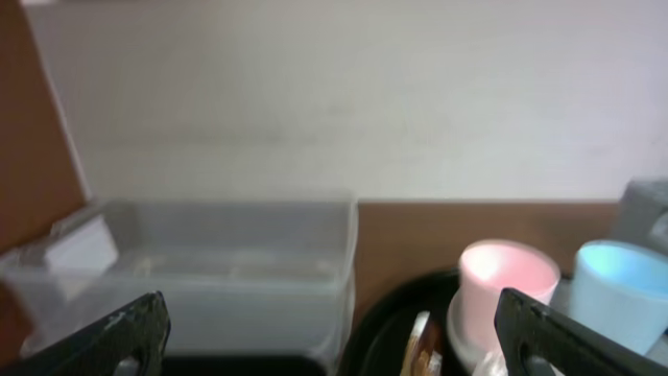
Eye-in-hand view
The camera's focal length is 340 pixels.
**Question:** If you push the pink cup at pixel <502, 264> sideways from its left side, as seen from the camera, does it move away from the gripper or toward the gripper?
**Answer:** away from the gripper

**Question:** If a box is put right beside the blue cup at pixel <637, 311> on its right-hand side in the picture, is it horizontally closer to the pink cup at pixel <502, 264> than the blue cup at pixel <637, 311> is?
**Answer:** no

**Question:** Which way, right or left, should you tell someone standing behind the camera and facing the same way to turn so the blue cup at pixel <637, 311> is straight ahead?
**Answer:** right

